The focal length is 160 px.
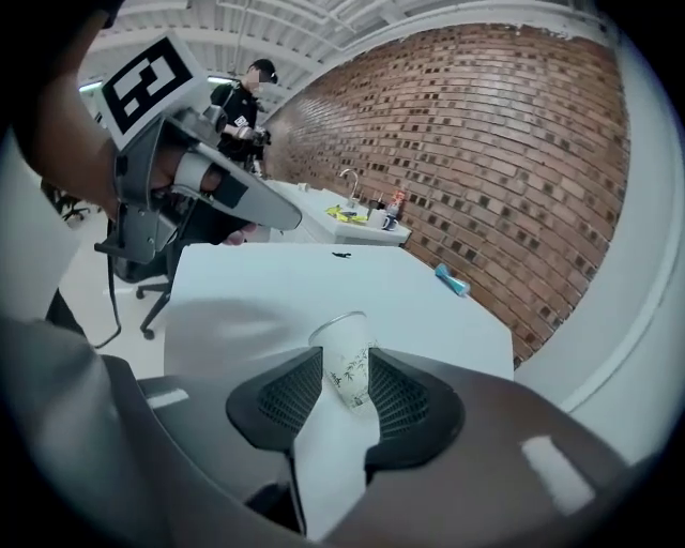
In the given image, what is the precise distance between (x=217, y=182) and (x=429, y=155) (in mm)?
993

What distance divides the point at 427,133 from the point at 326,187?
99.5 cm

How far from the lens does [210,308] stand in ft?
0.576

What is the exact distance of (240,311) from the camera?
0.631 ft

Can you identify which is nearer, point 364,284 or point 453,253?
point 364,284

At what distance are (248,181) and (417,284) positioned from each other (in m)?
0.477

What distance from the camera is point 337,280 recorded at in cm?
33.7

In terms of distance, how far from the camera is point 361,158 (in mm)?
1076

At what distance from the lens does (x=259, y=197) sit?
103mm

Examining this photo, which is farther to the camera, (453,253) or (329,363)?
(453,253)

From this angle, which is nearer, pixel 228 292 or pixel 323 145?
pixel 228 292

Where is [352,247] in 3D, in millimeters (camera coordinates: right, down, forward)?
(28, -76, 532)

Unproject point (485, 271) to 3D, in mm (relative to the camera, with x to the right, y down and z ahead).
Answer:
(612, 3, 570)

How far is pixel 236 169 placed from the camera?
0.271 feet

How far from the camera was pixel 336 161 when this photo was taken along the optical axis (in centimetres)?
130.0

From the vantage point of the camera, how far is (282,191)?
1022 mm

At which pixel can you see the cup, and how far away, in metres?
(347, 369), 0.129 metres

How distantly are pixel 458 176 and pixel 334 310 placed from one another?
33.01 inches
